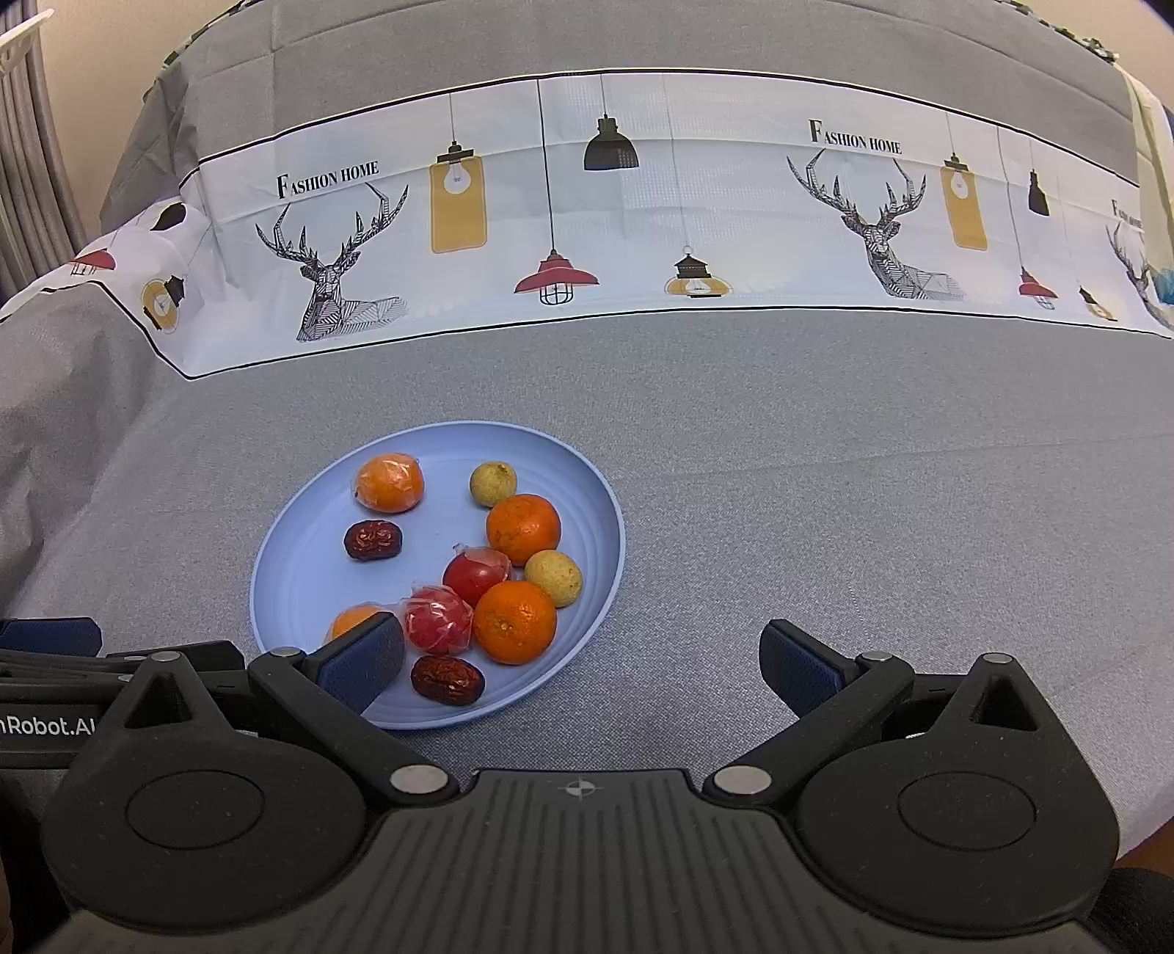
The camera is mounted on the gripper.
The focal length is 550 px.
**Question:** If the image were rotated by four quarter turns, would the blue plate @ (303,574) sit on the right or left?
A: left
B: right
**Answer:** A

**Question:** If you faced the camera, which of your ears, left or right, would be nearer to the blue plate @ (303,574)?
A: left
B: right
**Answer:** B

